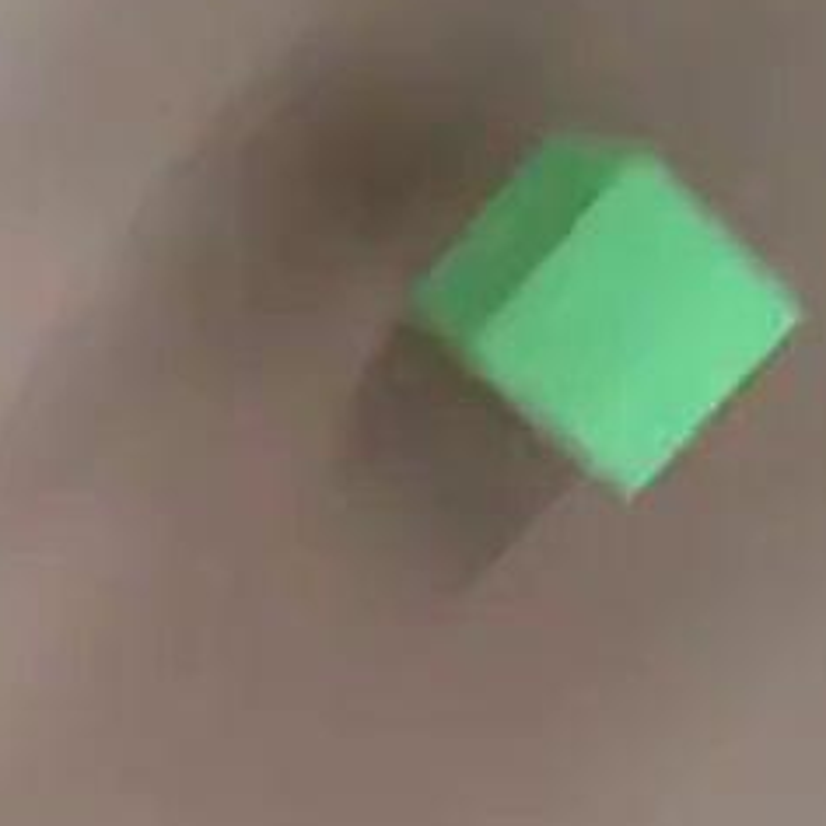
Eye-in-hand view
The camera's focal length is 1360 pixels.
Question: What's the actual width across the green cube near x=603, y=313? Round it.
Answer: 0.08 meters.

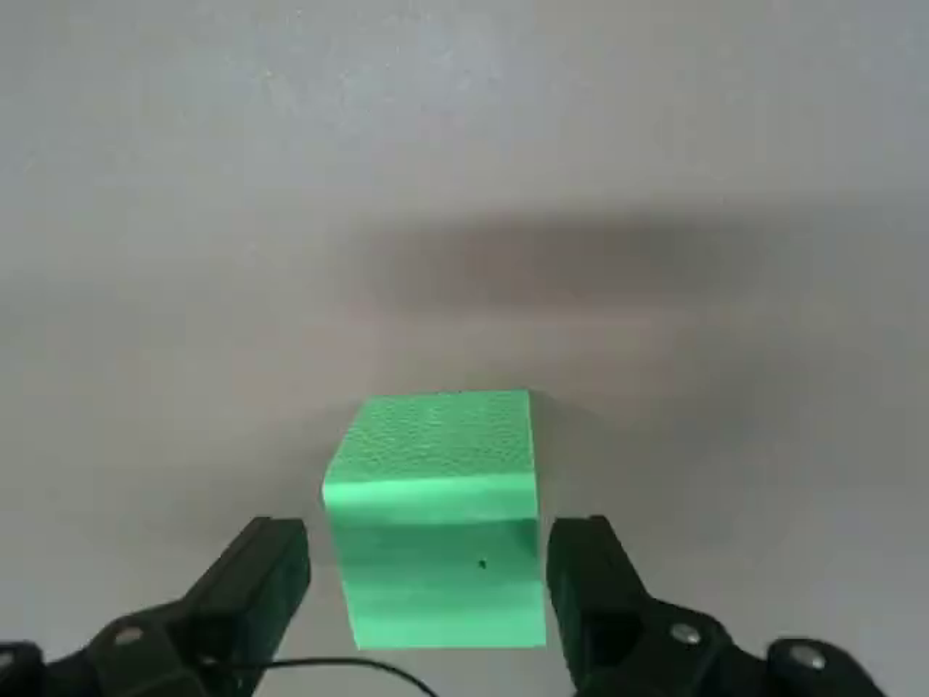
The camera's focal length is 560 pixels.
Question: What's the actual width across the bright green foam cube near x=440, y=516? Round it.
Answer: 0.06 meters.

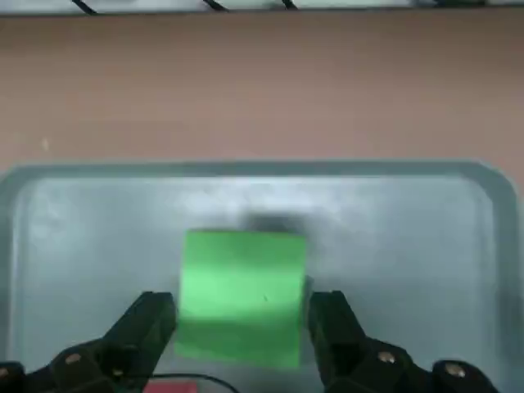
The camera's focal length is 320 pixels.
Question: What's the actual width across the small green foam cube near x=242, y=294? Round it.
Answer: 0.06 meters.

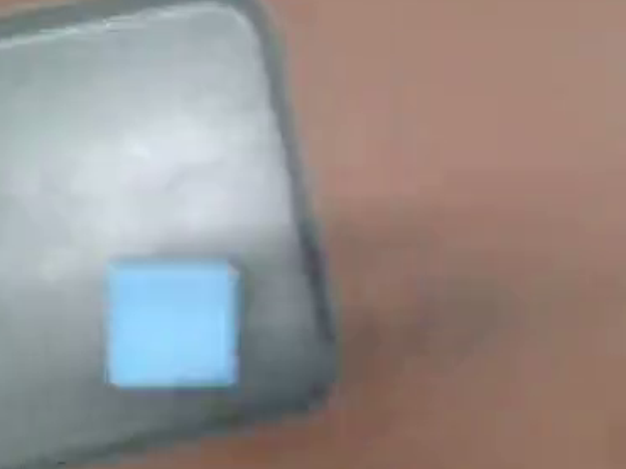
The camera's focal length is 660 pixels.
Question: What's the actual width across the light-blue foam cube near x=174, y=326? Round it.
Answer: 0.06 meters.

